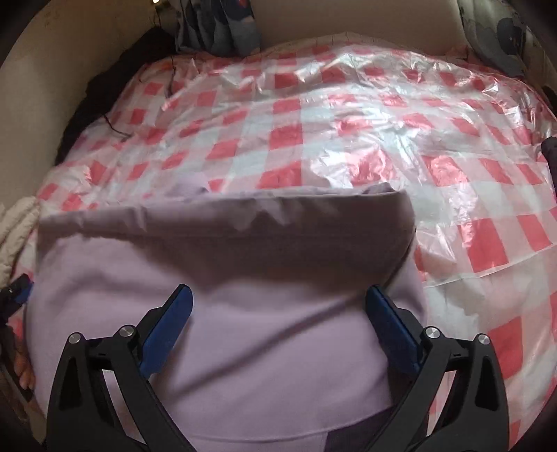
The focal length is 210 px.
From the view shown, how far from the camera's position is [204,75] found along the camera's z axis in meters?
0.576

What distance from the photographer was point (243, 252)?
135mm

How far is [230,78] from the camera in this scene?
0.547 meters

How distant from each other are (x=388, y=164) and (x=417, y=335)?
0.751 feet

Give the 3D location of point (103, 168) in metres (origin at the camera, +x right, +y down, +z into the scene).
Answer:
(-0.501, -0.177, 0.461)

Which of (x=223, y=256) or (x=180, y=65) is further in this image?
(x=180, y=65)

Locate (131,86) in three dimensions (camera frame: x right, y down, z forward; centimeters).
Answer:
(-58.8, -58.1, 58.4)

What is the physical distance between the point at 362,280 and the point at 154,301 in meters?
0.142

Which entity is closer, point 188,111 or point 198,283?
point 198,283

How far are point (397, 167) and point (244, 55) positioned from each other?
83.4cm

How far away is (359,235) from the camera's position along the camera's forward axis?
0.116m

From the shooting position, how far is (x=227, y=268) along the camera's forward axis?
136 mm

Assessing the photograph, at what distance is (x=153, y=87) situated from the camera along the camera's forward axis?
0.576 metres

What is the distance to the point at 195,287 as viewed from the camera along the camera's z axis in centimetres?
13.5

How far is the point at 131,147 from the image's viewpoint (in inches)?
18.52

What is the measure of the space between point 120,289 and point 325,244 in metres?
0.156

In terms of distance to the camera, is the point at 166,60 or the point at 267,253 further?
the point at 166,60
